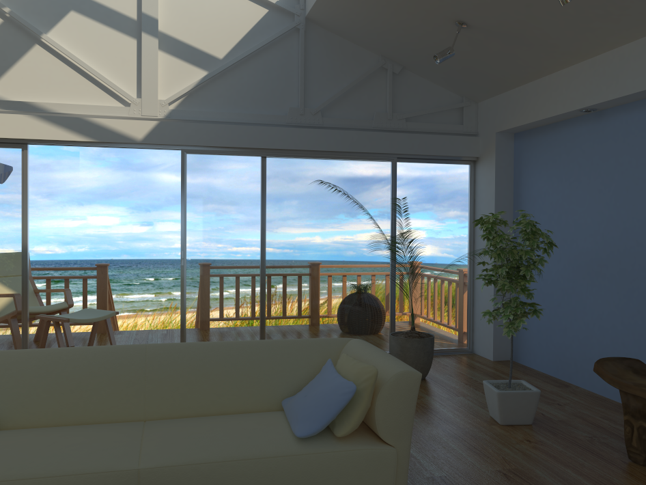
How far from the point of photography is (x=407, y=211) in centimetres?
545

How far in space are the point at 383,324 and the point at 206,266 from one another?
1.81 meters

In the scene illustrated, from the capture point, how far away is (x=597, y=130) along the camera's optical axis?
4.70 metres

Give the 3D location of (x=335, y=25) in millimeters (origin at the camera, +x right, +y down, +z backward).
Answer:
(117, -2012, -5597)

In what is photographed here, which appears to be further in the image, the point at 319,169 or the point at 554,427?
the point at 319,169

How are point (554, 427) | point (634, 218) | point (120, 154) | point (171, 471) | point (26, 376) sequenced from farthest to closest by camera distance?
1. point (120, 154)
2. point (634, 218)
3. point (554, 427)
4. point (26, 376)
5. point (171, 471)

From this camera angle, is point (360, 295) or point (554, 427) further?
point (360, 295)

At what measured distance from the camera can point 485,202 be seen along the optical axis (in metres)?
5.99

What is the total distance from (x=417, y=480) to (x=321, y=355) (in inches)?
31.4

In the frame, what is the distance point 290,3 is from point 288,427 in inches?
167

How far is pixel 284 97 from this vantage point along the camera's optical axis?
18.7 feet

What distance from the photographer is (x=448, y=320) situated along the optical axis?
6.19 m

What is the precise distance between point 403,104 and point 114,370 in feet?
13.2

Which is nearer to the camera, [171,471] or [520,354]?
[171,471]

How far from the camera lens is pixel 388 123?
5889 millimetres

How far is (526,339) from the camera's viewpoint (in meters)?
5.64

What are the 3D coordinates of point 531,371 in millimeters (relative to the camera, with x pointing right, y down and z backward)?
(1875, 1157, -5446)

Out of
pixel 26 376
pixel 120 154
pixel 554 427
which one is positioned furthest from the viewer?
pixel 120 154

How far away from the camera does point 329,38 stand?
19.0ft

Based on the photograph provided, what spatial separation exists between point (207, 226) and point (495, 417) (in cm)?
296

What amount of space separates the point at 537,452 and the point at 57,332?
427cm

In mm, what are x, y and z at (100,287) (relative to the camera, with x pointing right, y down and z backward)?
(-2630, 537, -7183)

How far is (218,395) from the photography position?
10.1ft
